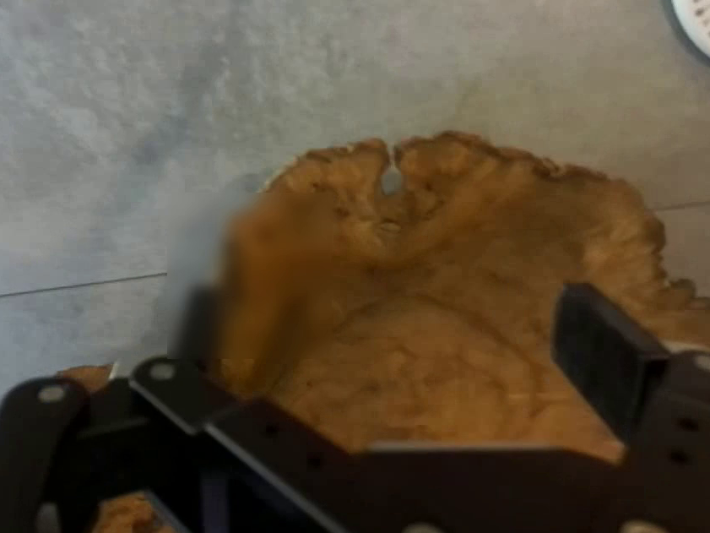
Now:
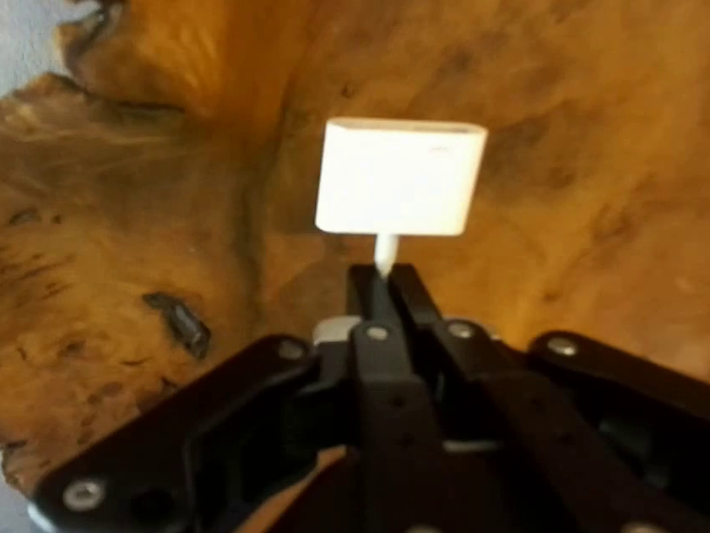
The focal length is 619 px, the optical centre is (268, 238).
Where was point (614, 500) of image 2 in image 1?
on the gripper
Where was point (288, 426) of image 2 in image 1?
on the gripper
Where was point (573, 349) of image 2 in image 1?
on the gripper
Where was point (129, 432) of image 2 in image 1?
on the gripper
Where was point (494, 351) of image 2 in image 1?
on the gripper
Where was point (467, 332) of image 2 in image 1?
on the gripper
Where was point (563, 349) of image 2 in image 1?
on the gripper
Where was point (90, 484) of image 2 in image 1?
on the gripper
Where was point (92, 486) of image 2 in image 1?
on the gripper
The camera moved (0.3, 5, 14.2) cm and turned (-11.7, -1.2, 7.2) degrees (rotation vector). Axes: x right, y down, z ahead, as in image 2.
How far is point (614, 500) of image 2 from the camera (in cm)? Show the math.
In image 1: it moves with the camera, so can't triangulate
Estimated depth ~ 7.4 cm
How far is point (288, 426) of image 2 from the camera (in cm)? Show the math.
In image 1: it moves with the camera, so can't triangulate
Estimated depth ~ 12.2 cm
